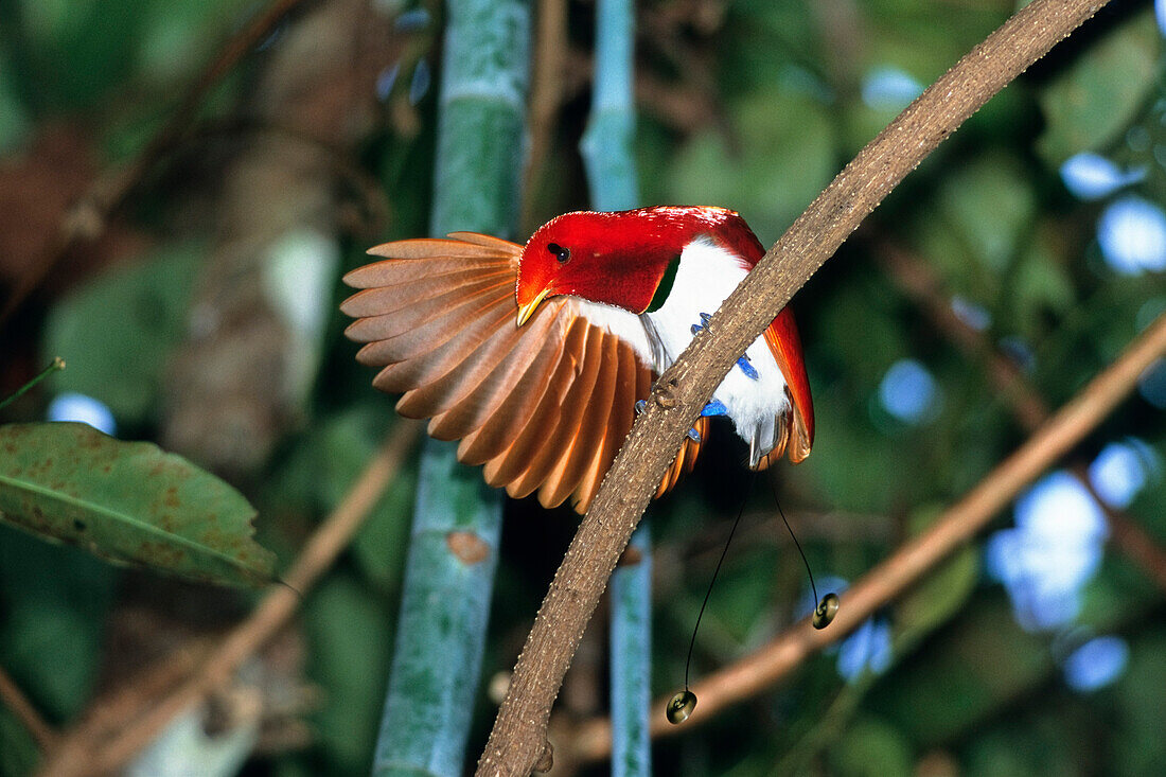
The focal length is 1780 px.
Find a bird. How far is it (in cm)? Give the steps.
Location: (571, 342)
Edge pixels: (348, 332), (799, 352)
Size in pixels = sqrt((799 - 348)^2 + (352 - 332)^2) = 451 px
Physical size ≈ 11.5 cm
Depth = focal length * physical size / size in pixels = 1780 * 11.5 / 451 = 45.4 cm
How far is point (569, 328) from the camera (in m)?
0.472
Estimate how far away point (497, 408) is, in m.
0.453
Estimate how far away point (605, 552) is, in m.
0.404
